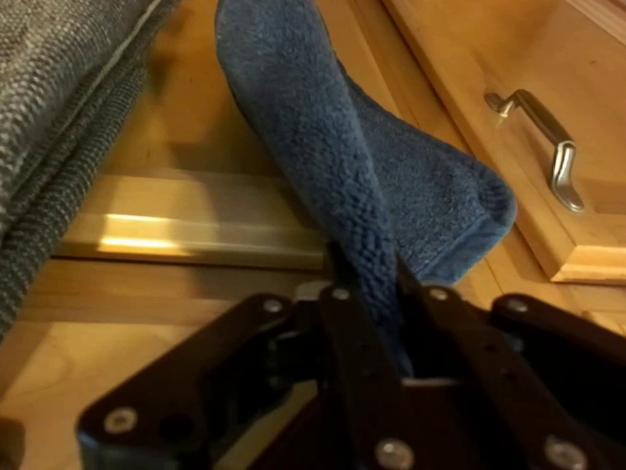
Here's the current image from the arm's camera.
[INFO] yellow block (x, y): Yellow block not visible
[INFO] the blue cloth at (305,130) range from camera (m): 0.17
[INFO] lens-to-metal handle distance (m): 0.30
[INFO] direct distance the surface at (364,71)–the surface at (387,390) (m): 0.33
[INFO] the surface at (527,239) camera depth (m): 0.27
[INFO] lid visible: False
